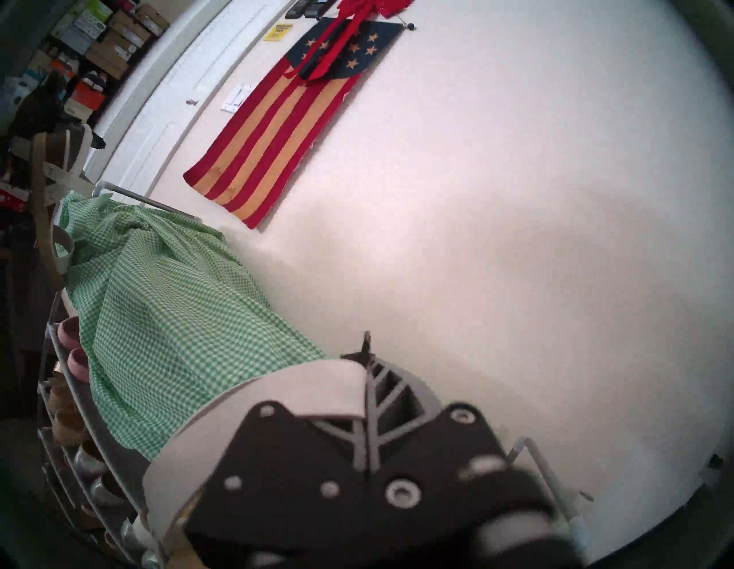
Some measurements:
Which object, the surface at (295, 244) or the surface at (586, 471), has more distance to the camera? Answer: The surface at (295, 244)
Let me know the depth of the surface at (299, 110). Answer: 724 mm
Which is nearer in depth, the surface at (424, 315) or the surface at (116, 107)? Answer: The surface at (424, 315)
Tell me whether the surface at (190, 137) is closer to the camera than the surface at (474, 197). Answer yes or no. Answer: No
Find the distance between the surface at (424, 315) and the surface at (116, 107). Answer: 1897 mm
